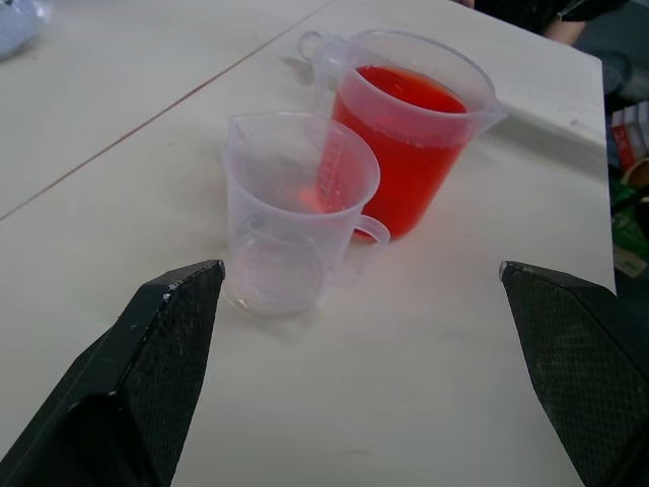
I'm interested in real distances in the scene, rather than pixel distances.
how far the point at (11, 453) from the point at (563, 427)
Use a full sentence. The distance from the point at (11, 453) to the point at (563, 427) is 8.7 cm.
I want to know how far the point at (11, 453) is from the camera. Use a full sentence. The distance between the lens and the point at (11, 453) is 5.0 cm.
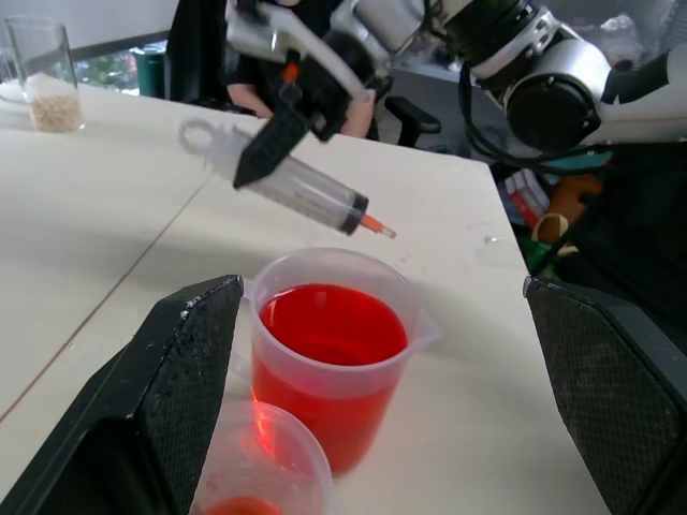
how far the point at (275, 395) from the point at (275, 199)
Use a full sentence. The distance from the point at (275, 395) to the point at (275, 199) is 14.4 cm.
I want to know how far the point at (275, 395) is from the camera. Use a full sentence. The distance between the lens and the point at (275, 395) is 20.6 cm.
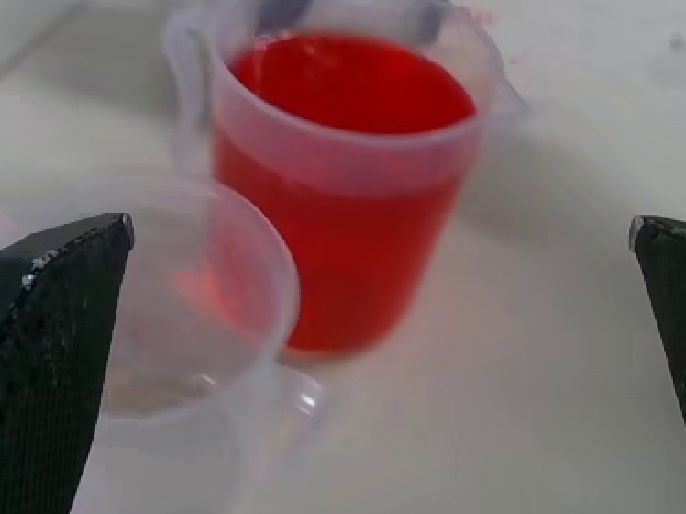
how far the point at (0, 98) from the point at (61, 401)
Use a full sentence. The distance from the point at (0, 98) to the point at (61, 401) is 28.9 cm.
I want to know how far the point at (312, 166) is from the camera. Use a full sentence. The distance between the lens and the point at (312, 166) is 19.6 cm.
